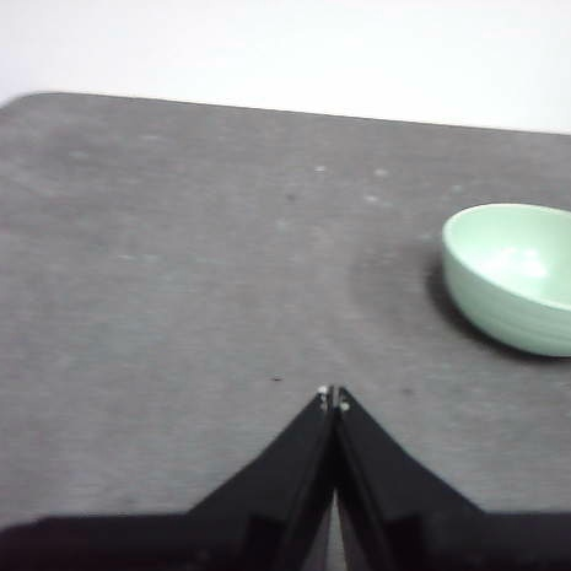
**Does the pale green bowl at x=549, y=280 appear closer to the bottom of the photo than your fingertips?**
no

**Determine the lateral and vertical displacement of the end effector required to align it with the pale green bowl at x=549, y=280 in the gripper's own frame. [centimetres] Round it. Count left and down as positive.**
[-15, 6]

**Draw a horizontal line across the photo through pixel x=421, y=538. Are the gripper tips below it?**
no

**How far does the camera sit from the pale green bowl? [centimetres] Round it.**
40

